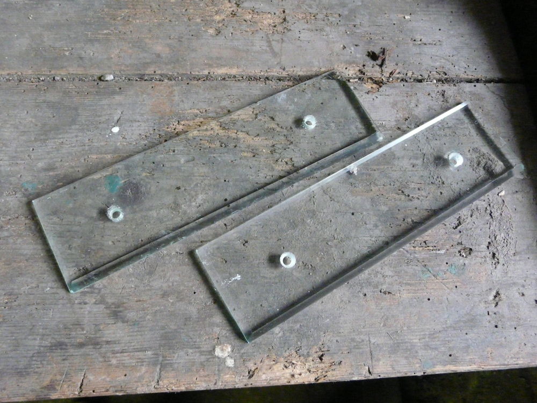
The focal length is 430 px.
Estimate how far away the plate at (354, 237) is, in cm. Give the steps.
Edge pixels: (218, 300), (491, 137)
Actual size ≈ 27.8 cm
Size in the image = √((491 - 218)² + (300 - 137)²) = 318 px
Depth = focal length × actual size / size in the image = 430 × 27.8 / 318 = 37.6 cm
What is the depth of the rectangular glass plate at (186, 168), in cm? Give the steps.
Edge pixels: (50, 249), (357, 97)
Actual size ≈ 30.3 cm
Size in the image = √((357 - 50)² + (249 - 97)²) = 343 px
Depth = focal length × actual size / size in the image = 430 × 30.3 / 343 = 38.0 cm
